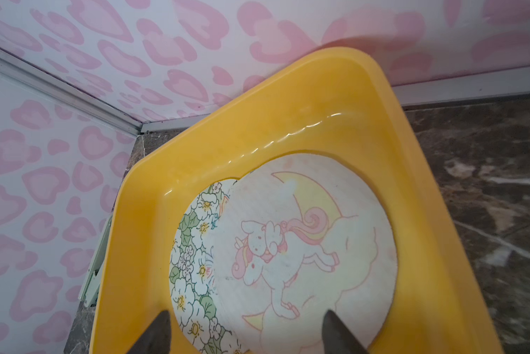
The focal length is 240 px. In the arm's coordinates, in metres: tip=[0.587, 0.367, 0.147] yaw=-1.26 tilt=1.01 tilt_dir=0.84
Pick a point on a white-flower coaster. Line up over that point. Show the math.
White-flower coaster: at (194, 272)
Going straight down, the gripper lands at: (342, 278)
Error right in the picture ~ -0.178 m
Error up in the picture ~ -0.004 m
Picture right, in the arm's axes = (cos(yaw), sin(yaw)) = (cos(-1.26), sin(-1.26)) = (0.306, -0.952)
Picture up, in the arm's axes = (-sin(yaw), cos(yaw)) = (0.952, 0.306)
Move = error right * picture right + error up * picture up = -0.178 * (0.306, -0.952) + (-0.004) * (0.952, 0.306) = (-0.058, 0.168) m
Target = tip + move = (0.587, 0.367) + (-0.058, 0.168) = (0.529, 0.535) m
Length of the move = sqrt((-0.058)**2 + 0.168**2) = 0.178 m
Lined up already (within 0.02 m)? 0.178 >= 0.02, so no
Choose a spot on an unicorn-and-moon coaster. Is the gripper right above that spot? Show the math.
Unicorn-and-moon coaster: at (303, 255)
Going straight down, the gripper lands at: (342, 278)
Error right in the picture ~ -0.031 m
Error up in the picture ~ 0.016 m
Picture right, in the arm's axes = (cos(yaw), sin(yaw)) = (cos(-1.26), sin(-1.26)) = (0.306, -0.952)
Picture up, in the arm's axes = (-sin(yaw), cos(yaw)) = (0.952, 0.306)
Move = error right * picture right + error up * picture up = -0.031 * (0.306, -0.952) + 0.016 * (0.952, 0.306) = (0.006, 0.034) m
Target = tip + move = (0.587, 0.367) + (0.006, 0.034) = (0.593, 0.401) m
Length of the move = sqrt(0.006**2 + 0.034**2) = 0.035 m
Lined up (within 0.02 m)? 0.035 >= 0.02, so no
